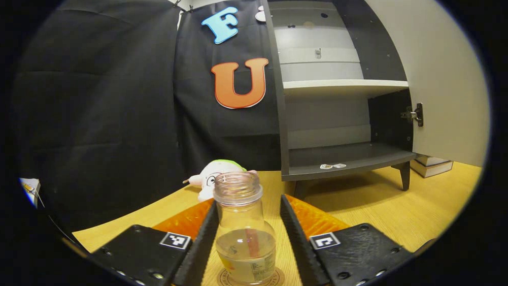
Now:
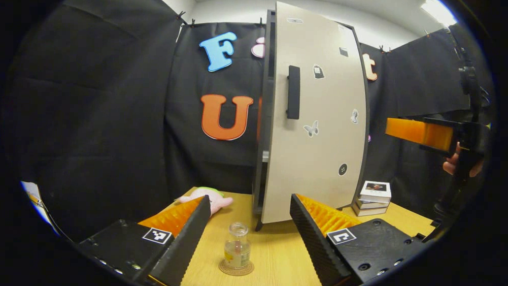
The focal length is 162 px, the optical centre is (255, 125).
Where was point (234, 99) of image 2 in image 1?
[247, 63]
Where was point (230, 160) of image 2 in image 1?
[253, 131]
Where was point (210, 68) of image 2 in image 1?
[216, 41]
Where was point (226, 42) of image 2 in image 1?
[228, 15]
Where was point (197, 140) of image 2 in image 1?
[213, 114]
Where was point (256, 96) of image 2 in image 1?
[269, 56]
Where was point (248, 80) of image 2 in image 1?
[258, 43]
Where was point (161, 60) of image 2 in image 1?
[164, 42]
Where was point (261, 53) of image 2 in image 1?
[263, 16]
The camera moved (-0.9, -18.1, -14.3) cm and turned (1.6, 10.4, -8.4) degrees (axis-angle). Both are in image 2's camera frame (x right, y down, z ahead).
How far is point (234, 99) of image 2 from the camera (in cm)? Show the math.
In image 1: (247, 63)
Lens distortion: too large to triangulate
Estimated depth ≈ 88.8 cm
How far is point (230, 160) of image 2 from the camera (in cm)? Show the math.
In image 1: (253, 131)
Lens distortion: too large to triangulate
Estimated depth ≈ 87.8 cm
